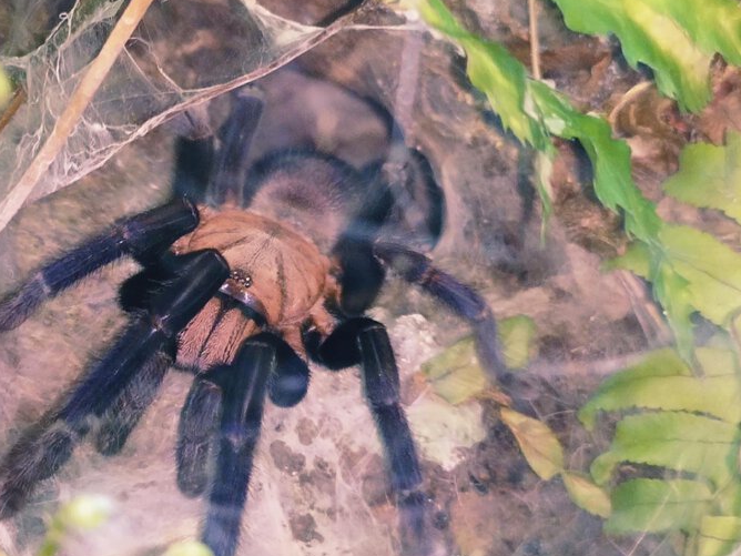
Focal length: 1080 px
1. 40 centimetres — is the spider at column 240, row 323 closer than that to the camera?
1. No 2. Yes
2. Yes
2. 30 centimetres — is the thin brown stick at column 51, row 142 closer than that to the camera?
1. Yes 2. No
1. Yes
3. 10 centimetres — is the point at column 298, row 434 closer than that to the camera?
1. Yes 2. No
2. No
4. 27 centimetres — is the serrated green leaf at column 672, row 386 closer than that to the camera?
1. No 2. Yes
2. Yes
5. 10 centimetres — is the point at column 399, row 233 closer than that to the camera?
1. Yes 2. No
2. No
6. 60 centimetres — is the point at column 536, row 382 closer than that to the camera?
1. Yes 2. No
1. Yes
